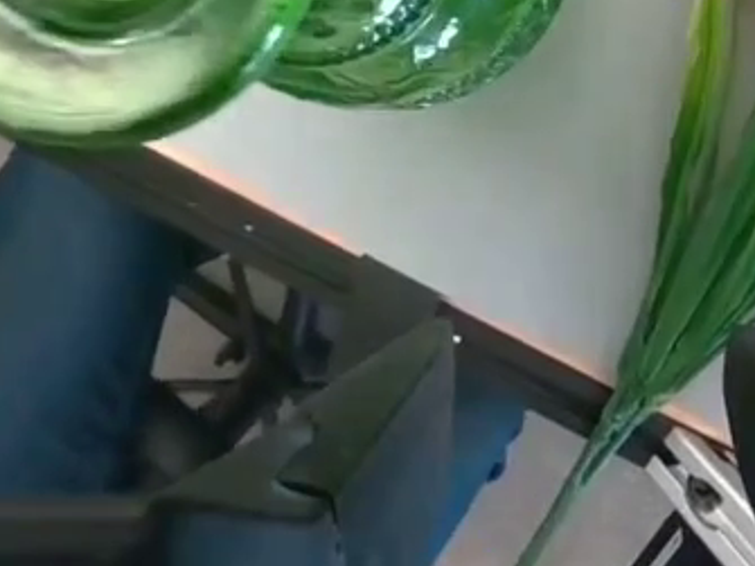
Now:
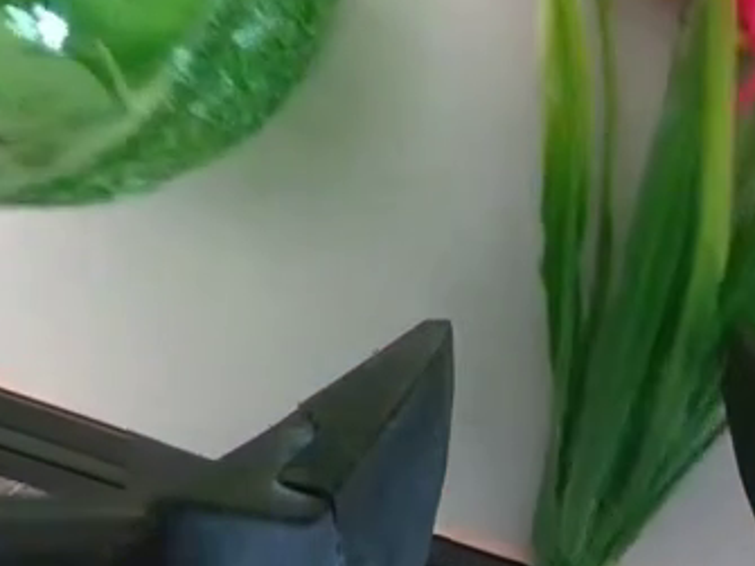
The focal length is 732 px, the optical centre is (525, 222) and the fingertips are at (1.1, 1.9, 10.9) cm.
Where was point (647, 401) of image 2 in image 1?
[719, 284]
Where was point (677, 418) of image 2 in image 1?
[738, 298]
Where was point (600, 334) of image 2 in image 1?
[696, 233]
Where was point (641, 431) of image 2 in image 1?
[710, 305]
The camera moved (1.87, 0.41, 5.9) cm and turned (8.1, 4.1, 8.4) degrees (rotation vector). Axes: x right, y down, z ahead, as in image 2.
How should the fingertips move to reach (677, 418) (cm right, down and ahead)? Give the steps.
In image 1: (738, 298)
Lens distortion: small
Corrected for the turn = (738, 298) rotated by (-8.1, -4.1, -8.4) degrees = (703, 373)
Disparity in y = 373 - 418 = -45 px
Pixels from centre = 373 - 222 = 151 px
Depth = (focal length * move down - pixels from centre * move ahead) / disparity = (732 * 0.41 - 151 * 5.9) / (-45) = (300.12 - 890.9) / (-45) = -590.78 / (-45) = 13.1 cm
Right of the camera = (x - centre x) * depth / focal length = (677 - 525) * 13.1 / 732 = 2.7 cm
Down from the camera = (y - centre y) * depth / focal length = (418 - 222) * 13.1 / 732 = 3.5 cm
From the fingertips = (right, down, depth) - fingertips = (2.7, 3.5, 13.1) - (1.1, 1.9, 10.9) = (1.6, 1.6, 2.2) cm
Would the fingertips close on that exact spot? no
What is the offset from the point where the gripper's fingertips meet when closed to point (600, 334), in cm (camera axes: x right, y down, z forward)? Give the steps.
In image 1: (696, 233)
Lens distortion: small
Corrected for the turn = (696, 233) rotated by (-8.1, -4.1, -8.4) degrees = (650, 315)
Disparity in x = 650 - 600 = 50 px
Pixels from centre = 650 - 525 = 125 px
Depth = (focal length * move right - pixels from centre * move ahead) / disparity = (732 * 1.87 - 125 * 5.9) / 50 = (1368.84 - 737.5) / 50 = 631.34 / 50 = 12.6 cm
Right of the camera = (x - centre x) * depth / focal length = (600 - 525) * 12.6 / 732 = 1.3 cm
Down from the camera = (y - centre y) * depth / focal length = (334 - 222) * 12.6 / 732 = 1.9 cm
From the fingertips = (right, down, depth) - fingertips = (1.3, 1.9, 12.6) - (1.1, 1.9, 10.9) = (0.2, 0.0, 1.7) cm
Would the fingertips close on that exact spot? no
